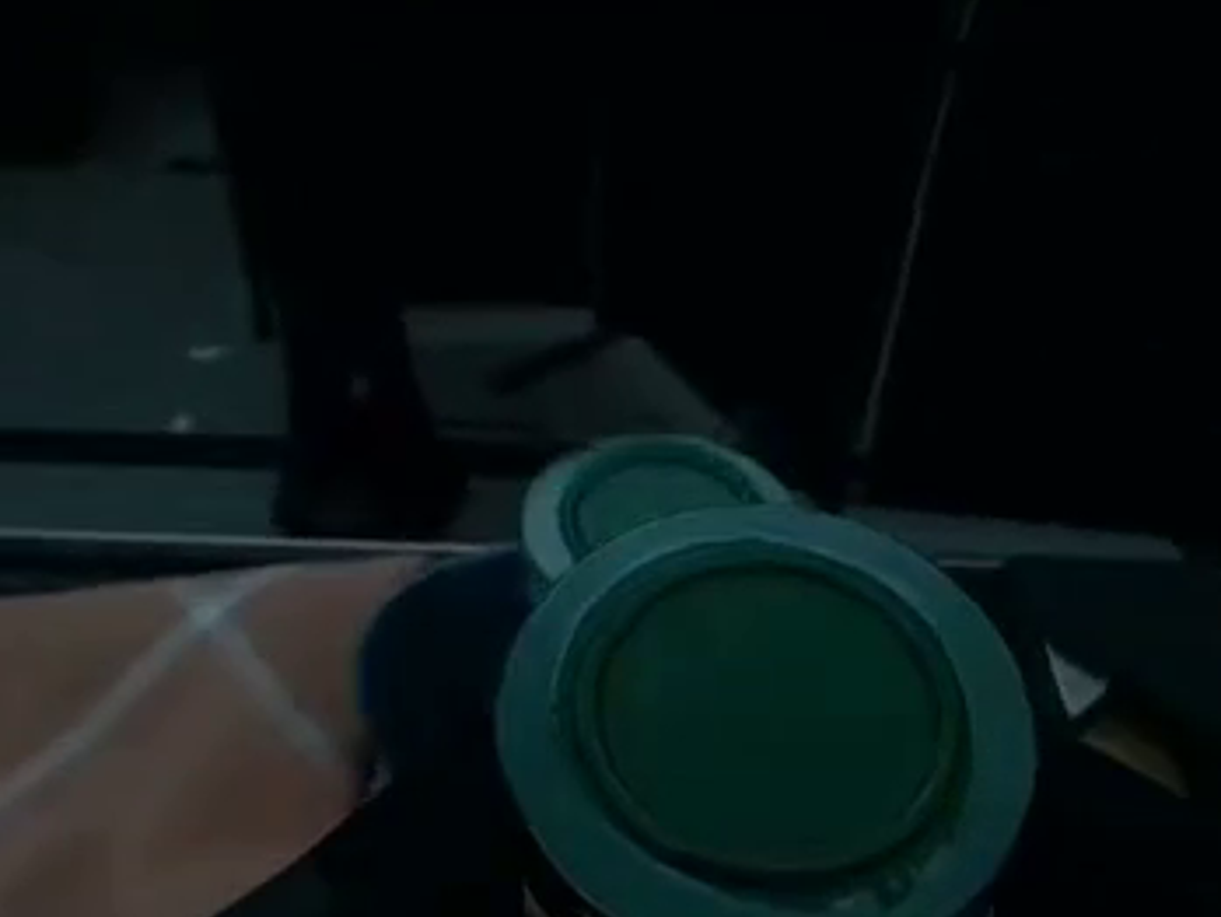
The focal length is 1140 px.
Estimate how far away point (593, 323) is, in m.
1.924
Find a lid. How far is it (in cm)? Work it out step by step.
Pixel: (764, 722)
Endpoints: (498, 740), (1030, 740)
Span in pixels = 1030 − 498 = 532 px
Physical span ≈ 4.3 cm
Depth = focal length × physical span / span in pixels = 1140 × 4.3 / 532 = 9.2 cm
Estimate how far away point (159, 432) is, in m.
1.668
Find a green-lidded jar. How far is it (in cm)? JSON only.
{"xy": [624, 484], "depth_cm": 19.3}
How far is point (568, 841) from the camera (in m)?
0.086
